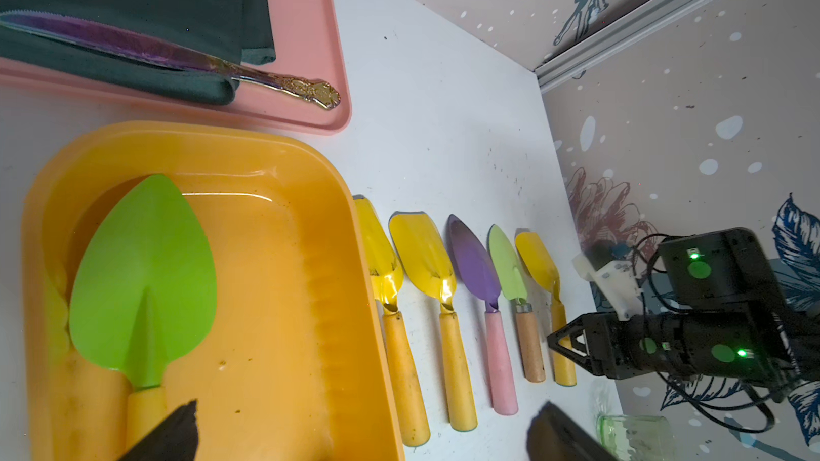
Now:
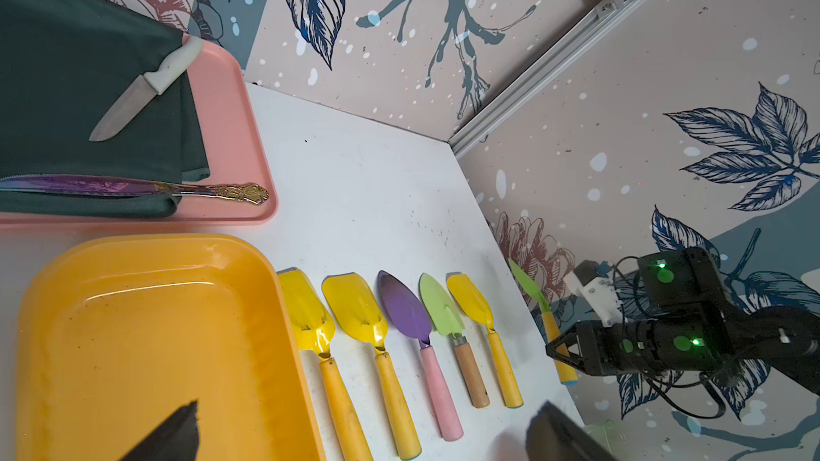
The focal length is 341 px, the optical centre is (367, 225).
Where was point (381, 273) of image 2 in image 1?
[452, 218]
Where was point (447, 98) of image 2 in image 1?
[551, 14]
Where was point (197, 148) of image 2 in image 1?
[261, 19]
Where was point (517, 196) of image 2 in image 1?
[604, 151]
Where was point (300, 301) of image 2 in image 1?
[369, 239]
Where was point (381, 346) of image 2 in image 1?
[449, 304]
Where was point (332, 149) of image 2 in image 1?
[413, 54]
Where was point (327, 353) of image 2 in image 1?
[393, 306]
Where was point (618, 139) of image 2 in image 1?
[768, 102]
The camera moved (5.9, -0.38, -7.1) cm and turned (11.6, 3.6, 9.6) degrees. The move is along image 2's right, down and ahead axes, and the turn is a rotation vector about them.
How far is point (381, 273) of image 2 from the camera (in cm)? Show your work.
In image 1: (452, 218)
Lens distortion: small
Without the rotation = (452, 218) rotated by (-11.6, -3.6, -9.6) degrees = (434, 275)
Shift in x = 434 - 381 = 53 px
Pixels from centre = 434 - 367 = 67 px
Depth = (focal length · move right - pixels from centre · move ahead) / shift = (341 · 5.9 - 67 · (-7.1)) / 53 = (2011.9 - (-475.7)) / 53 = 2487.6 / 53 = 46.9 cm
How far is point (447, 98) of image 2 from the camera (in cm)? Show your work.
In image 1: (551, 14)
Lens distortion: small, but non-square pixels can throw off triangulation
Depth ≈ 78.1 cm
